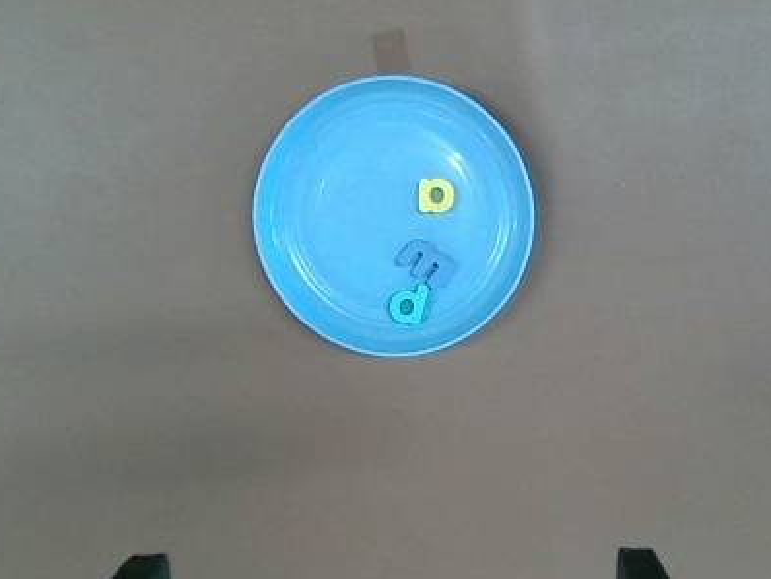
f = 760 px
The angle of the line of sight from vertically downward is 10 degrees.
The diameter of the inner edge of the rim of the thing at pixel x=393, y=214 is 18.5 cm.
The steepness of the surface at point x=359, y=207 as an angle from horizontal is 2 degrees.
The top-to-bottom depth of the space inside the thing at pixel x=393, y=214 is 1.8 cm.
